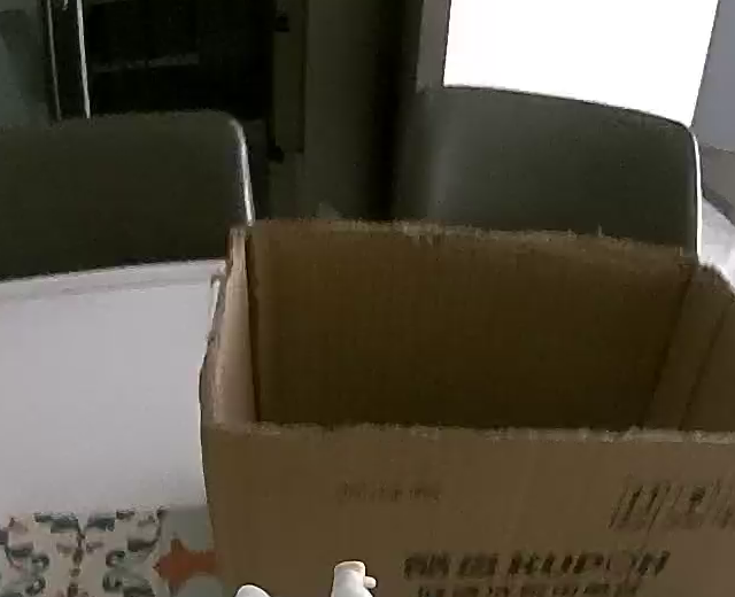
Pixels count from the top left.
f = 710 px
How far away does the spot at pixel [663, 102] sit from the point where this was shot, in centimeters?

149 cm

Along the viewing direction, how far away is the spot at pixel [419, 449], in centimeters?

20 cm

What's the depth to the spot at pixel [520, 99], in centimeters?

82 cm

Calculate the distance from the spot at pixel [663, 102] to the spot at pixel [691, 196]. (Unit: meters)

0.78 m

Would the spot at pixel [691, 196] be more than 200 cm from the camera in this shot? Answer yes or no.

No

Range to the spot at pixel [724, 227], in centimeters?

290 cm

